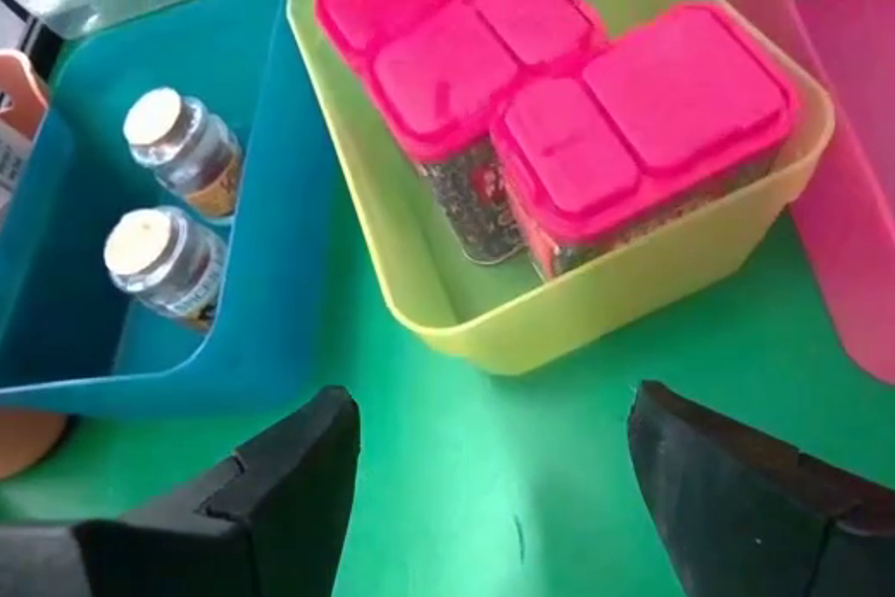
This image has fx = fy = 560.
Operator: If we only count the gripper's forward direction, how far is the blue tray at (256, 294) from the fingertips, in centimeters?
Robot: 8.9 cm
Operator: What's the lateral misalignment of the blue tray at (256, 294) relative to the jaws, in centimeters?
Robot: 7.5 cm left
